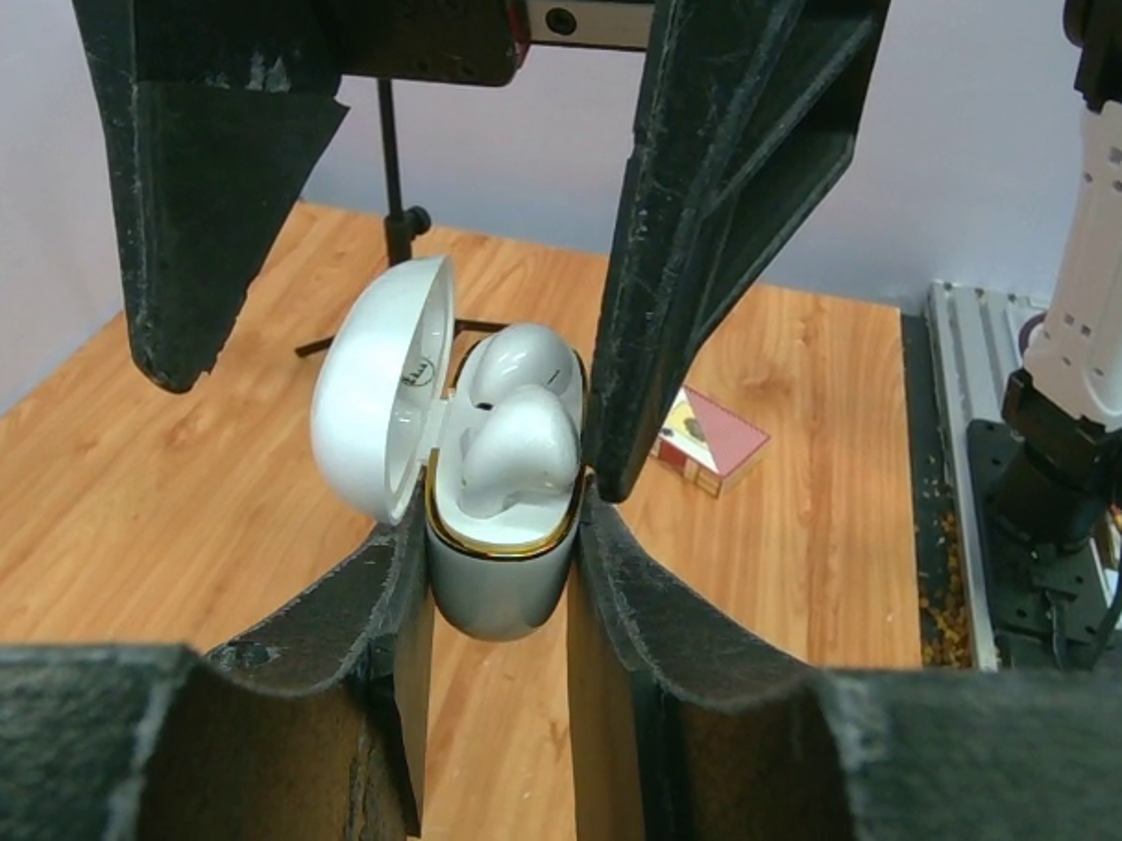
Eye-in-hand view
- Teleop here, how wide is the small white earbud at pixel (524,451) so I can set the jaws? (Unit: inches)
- 0.6 in
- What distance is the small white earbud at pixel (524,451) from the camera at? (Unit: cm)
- 10.5 cm
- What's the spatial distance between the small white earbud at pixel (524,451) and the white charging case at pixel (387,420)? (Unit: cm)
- 1.8 cm
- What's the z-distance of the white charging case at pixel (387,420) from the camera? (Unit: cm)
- 10.2 cm
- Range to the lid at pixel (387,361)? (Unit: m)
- 0.107 m
